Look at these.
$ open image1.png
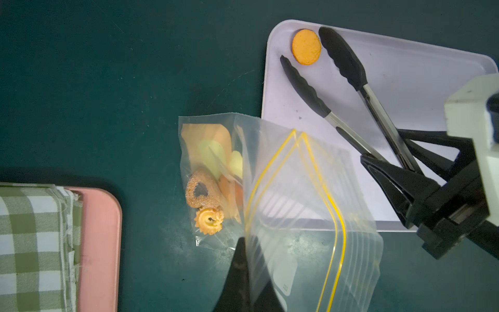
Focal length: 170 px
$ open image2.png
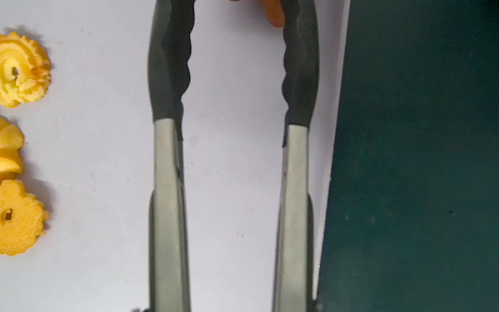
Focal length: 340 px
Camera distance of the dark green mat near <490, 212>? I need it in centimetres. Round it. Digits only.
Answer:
18
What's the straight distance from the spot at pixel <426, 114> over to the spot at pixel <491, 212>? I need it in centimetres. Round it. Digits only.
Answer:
6
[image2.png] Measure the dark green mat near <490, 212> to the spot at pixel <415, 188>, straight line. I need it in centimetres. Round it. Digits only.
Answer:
4
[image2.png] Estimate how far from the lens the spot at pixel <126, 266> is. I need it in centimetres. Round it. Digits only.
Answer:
19
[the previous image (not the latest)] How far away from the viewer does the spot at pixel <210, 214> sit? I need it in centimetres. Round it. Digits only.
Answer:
22
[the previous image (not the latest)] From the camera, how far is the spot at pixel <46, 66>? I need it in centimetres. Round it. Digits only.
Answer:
21
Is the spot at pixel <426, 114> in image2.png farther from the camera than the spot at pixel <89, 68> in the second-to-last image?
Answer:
no
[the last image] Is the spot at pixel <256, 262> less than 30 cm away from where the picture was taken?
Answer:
yes
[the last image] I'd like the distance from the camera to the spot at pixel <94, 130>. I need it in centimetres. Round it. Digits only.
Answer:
19
